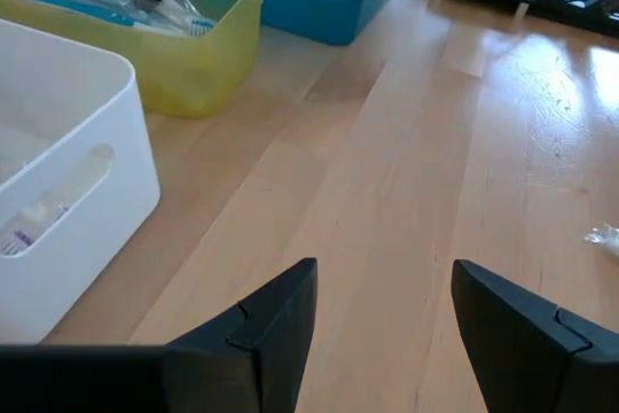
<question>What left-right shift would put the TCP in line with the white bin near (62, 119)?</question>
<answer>182 millimetres left, approximately.</answer>
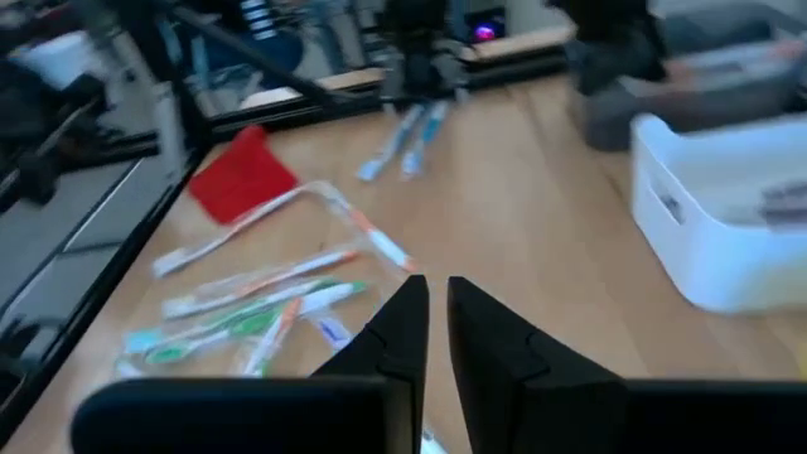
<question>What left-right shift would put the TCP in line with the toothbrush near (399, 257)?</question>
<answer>13 millimetres left, approximately.</answer>
